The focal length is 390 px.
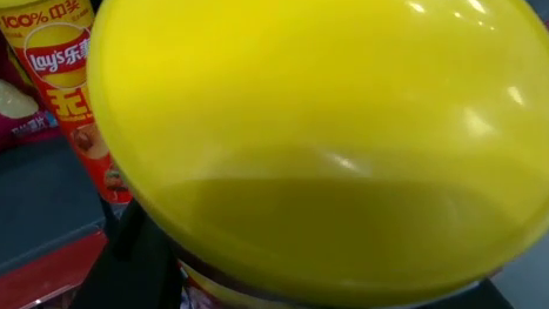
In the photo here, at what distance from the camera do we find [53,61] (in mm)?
254

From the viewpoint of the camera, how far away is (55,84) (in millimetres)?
264

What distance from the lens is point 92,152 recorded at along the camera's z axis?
31.2cm

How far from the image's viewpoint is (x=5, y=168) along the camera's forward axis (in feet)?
1.350

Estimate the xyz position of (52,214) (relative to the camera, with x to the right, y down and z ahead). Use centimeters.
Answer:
(-21.8, 5.9, 35.4)

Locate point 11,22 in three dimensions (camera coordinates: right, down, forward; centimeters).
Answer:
(-17.3, -8.7, 23.6)

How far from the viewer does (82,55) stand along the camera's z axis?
260 mm

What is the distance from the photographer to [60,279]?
0.321 m

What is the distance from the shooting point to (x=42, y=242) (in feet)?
1.082

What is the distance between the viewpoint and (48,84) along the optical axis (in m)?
0.263

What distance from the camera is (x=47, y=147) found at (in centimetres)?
43.3

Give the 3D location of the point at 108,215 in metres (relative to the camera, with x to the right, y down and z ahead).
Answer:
(-0.160, 0.059, 0.354)
